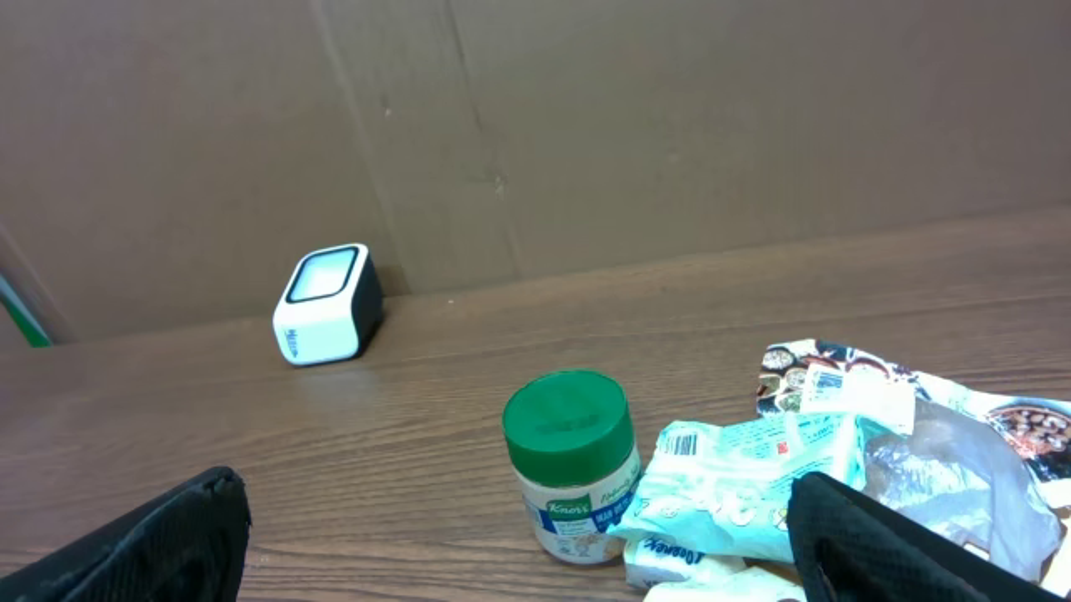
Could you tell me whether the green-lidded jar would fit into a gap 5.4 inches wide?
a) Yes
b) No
a

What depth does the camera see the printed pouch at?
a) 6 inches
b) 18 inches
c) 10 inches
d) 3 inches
c

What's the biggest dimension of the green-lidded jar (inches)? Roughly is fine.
4 inches

